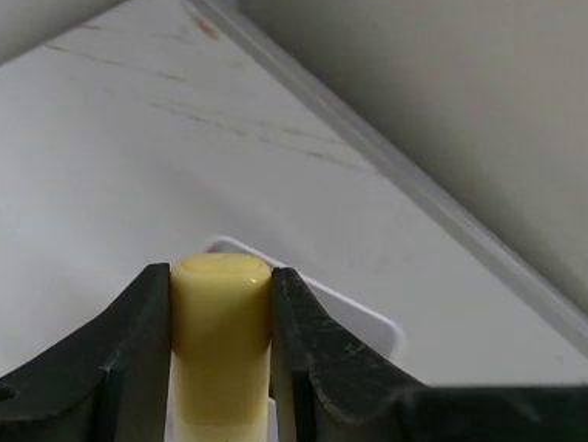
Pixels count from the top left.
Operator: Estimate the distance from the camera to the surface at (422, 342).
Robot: The photo places the surface at (422, 342) at a depth of 0.427 m.
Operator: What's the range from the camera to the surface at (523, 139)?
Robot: The distance between the lens and the surface at (523, 139) is 0.458 m.
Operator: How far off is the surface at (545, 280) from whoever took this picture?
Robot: The z-distance from the camera to the surface at (545, 280) is 0.515 m.
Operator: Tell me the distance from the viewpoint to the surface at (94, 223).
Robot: Relative to the camera, the surface at (94, 223) sits at a depth of 0.385 m.
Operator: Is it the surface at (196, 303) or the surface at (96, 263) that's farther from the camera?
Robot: Of the surface at (196, 303) and the surface at (96, 263), the camera is farther from the surface at (96, 263).
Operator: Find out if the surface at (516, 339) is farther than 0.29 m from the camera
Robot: Yes
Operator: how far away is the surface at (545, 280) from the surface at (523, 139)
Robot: The vector from the surface at (523, 139) to the surface at (545, 280) has a length of 0.129 m.
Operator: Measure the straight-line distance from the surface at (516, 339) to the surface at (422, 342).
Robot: Measured point to point, the surface at (516, 339) and the surface at (422, 342) are 0.080 m apart.
